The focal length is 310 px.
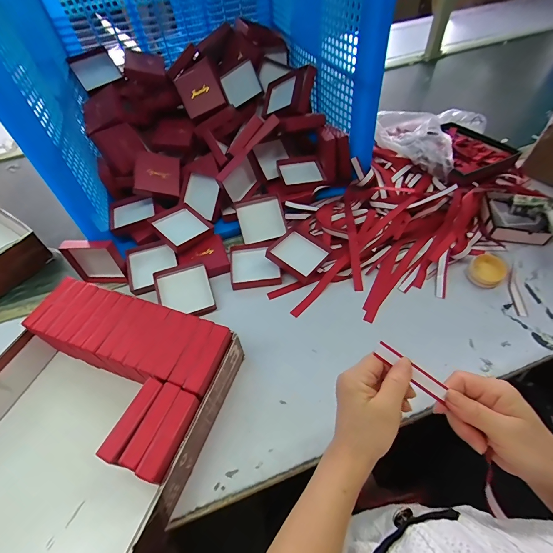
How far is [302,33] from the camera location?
66.8 cm

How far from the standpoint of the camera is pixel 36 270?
640 mm

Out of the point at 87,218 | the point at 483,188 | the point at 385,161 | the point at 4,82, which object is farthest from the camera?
the point at 385,161

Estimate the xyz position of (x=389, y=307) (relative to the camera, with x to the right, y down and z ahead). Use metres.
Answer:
(0.240, 0.067, 0.659)

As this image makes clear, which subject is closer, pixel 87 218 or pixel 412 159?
pixel 87 218

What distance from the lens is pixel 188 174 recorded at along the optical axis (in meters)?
0.67

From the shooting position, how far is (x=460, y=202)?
1.996 feet

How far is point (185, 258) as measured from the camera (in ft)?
1.95

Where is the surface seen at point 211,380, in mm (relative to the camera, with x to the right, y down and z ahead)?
(-82, 131, 390)

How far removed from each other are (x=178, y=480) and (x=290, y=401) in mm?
169

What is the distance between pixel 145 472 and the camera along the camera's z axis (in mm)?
317

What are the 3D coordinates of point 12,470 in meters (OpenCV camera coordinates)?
(-0.360, 0.265, 0.425)

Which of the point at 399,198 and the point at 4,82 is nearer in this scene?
the point at 4,82

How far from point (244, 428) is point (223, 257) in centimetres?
30.7

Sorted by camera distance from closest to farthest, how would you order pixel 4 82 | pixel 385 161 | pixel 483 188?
1. pixel 4 82
2. pixel 483 188
3. pixel 385 161

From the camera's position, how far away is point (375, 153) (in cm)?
68.2

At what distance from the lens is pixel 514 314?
1.649 ft

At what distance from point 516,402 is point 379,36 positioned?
53.4 cm

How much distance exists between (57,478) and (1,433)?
10.0cm

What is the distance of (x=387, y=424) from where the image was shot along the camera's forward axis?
0.26 m

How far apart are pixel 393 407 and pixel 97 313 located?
403 mm

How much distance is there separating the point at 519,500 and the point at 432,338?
0.32 metres
